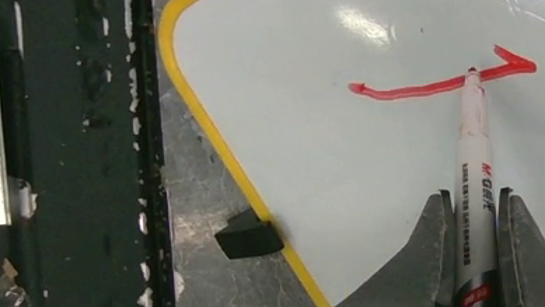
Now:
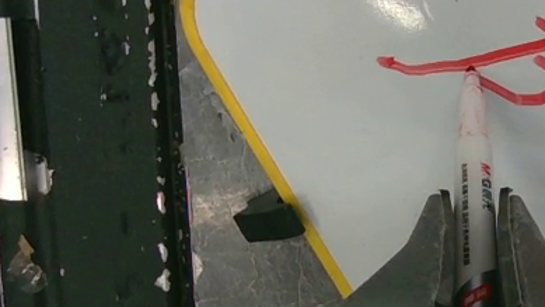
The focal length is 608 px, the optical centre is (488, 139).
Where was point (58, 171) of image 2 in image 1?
[41, 195]
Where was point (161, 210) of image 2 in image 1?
[143, 231]
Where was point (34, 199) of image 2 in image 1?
[17, 223]
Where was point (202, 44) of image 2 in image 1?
[179, 70]
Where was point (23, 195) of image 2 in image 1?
[6, 219]
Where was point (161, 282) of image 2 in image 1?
[144, 300]
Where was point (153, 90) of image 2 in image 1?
[134, 115]
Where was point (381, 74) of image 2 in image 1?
[353, 100]
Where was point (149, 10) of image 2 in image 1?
[130, 39]
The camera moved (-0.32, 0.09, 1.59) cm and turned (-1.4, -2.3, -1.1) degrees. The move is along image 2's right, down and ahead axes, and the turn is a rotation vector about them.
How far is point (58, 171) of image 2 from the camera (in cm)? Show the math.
Same point in image 1: (41, 195)
Lens distortion: too large to triangulate
Depth: about 23.5 cm
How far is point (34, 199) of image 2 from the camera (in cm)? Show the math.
Same point in image 1: (17, 223)
Lens distortion: too large to triangulate
Depth: about 23.4 cm
